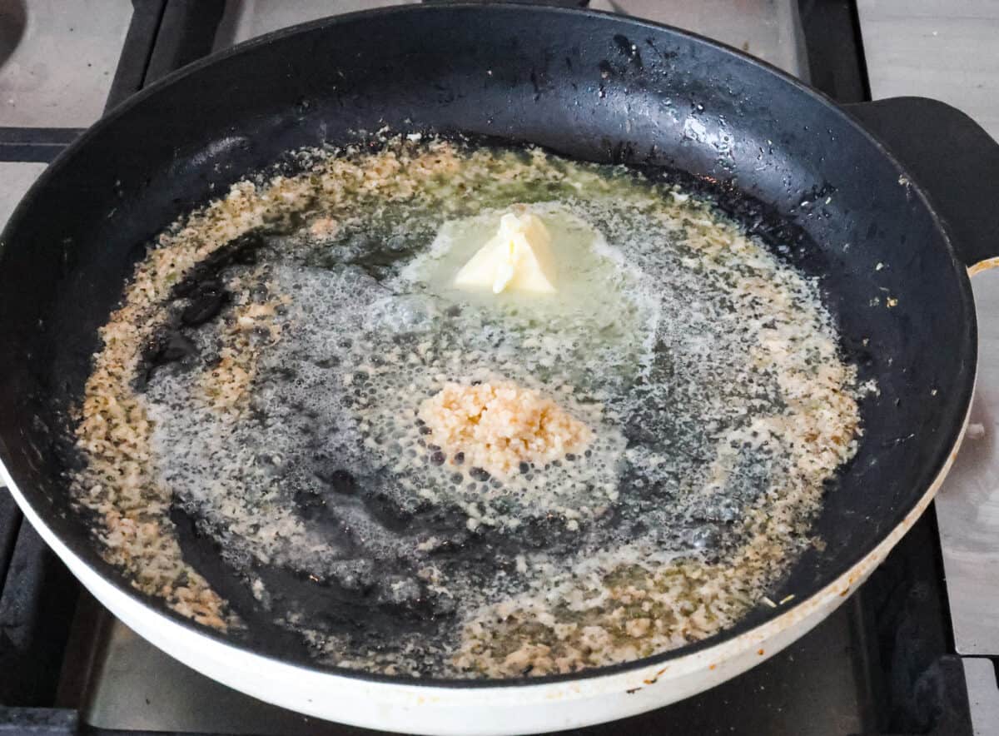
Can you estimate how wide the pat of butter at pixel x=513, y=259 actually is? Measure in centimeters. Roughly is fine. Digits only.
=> 3
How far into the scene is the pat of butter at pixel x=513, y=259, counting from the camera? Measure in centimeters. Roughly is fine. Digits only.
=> 47
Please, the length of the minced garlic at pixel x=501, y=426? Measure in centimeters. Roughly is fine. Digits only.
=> 5
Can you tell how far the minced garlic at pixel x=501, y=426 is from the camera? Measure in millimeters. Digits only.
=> 425
